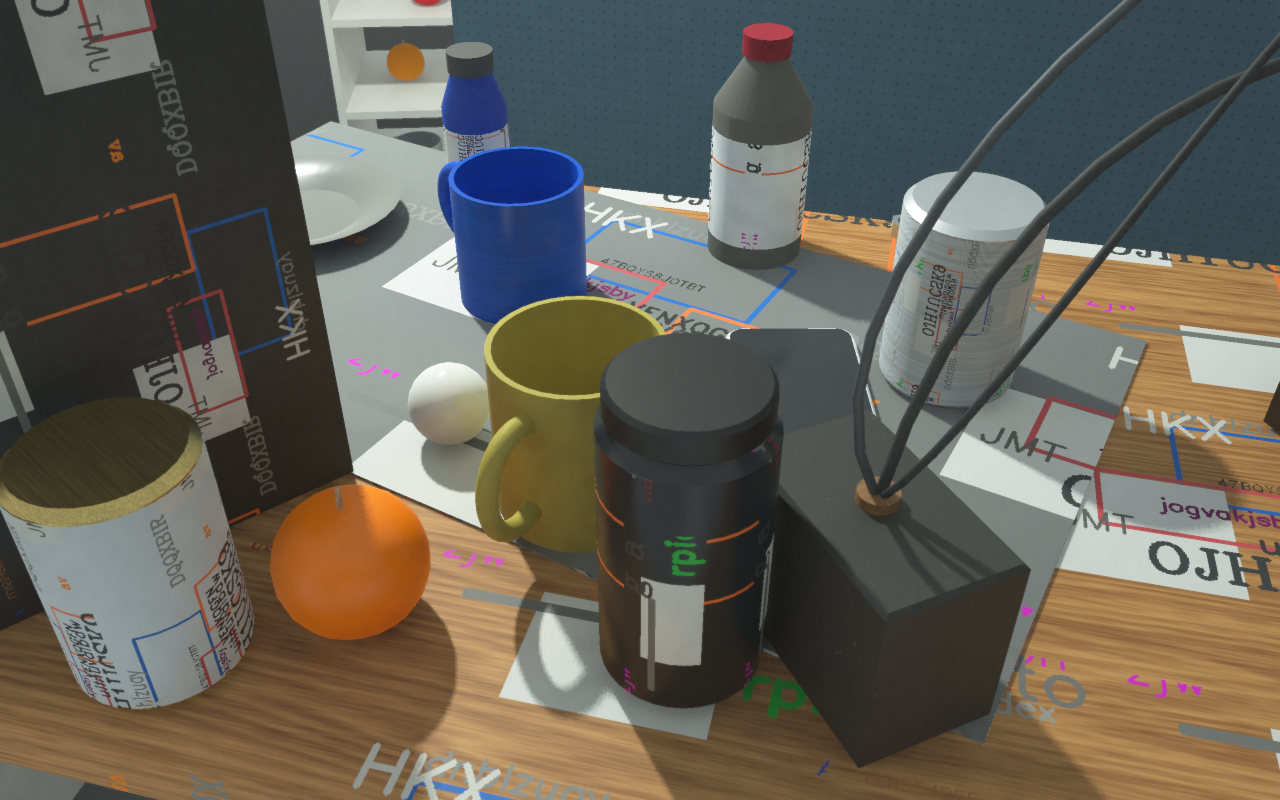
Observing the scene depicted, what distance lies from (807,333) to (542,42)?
56.4 cm

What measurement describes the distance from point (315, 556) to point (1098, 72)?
32.65 inches

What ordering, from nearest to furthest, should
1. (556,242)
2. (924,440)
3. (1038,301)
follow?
(924,440)
(556,242)
(1038,301)

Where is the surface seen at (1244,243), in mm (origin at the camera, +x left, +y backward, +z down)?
(-554, -1058, -143)

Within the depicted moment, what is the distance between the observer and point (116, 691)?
1.510 ft

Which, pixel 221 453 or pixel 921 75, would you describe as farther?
pixel 921 75

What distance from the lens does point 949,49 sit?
1021 mm

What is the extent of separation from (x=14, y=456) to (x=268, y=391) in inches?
4.83

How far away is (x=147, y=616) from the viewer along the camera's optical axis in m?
0.439

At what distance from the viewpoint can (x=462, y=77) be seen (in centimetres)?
73.4

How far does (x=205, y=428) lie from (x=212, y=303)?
62mm

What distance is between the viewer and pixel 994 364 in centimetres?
61.5

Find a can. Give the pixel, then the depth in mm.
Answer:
[129, 550], 420 mm

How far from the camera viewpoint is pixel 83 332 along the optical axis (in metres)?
0.463

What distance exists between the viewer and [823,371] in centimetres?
64.7

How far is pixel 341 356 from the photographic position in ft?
2.207

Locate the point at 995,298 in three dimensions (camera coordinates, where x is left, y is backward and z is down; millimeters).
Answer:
(-181, -587, -52)

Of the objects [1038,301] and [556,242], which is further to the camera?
[1038,301]

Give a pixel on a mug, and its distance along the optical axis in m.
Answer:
(547, 422), 0.499 m
